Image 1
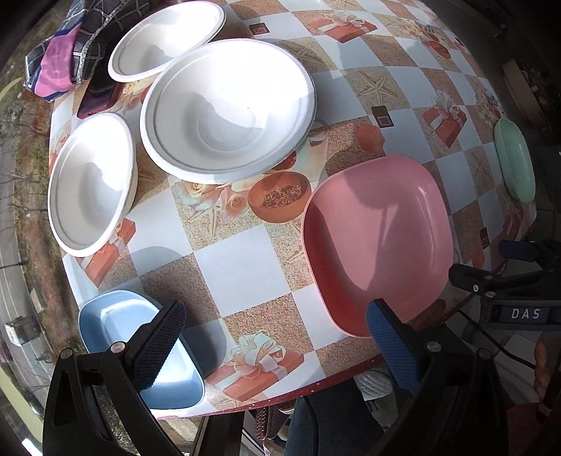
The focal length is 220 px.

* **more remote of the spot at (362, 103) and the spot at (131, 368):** The spot at (362, 103).
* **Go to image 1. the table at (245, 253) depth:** 0.17 meters.
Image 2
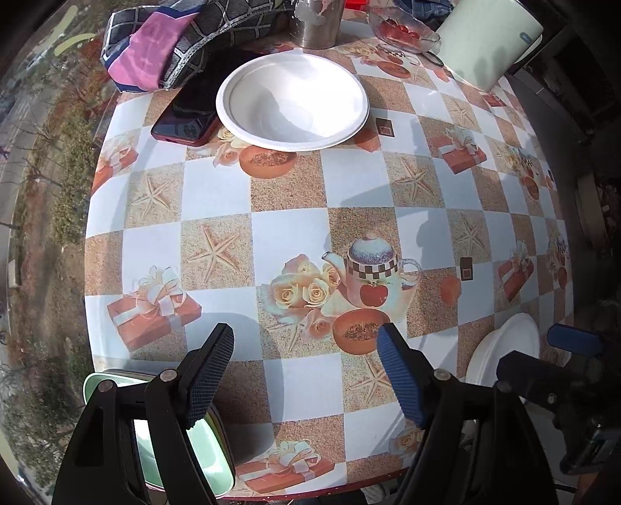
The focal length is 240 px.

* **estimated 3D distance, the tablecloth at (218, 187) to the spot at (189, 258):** 0.07 meters.
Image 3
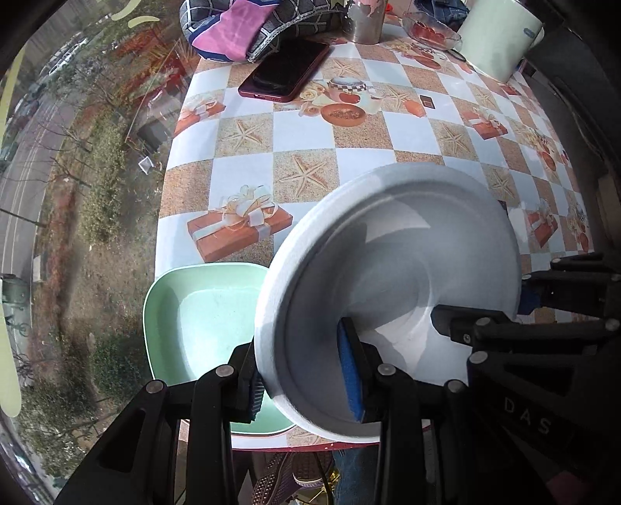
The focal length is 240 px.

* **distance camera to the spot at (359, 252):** 0.11 meters.
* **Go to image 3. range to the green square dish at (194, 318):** 0.19 meters.
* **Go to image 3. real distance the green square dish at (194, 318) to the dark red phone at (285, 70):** 0.31 meters.
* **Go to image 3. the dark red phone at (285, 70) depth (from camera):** 0.23 meters.
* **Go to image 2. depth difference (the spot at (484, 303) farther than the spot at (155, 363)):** 0.04 meters.
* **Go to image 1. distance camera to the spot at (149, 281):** 0.17 meters.
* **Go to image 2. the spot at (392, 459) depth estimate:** 0.18 meters.
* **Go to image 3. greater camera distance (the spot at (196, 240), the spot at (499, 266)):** The spot at (196, 240).
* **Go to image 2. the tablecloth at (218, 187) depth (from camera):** 0.19 meters.
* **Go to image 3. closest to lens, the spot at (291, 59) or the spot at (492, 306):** The spot at (492, 306).
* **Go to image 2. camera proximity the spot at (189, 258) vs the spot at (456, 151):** The spot at (189, 258).
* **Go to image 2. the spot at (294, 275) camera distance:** 0.19 meters.
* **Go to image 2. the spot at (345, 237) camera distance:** 0.20 meters.
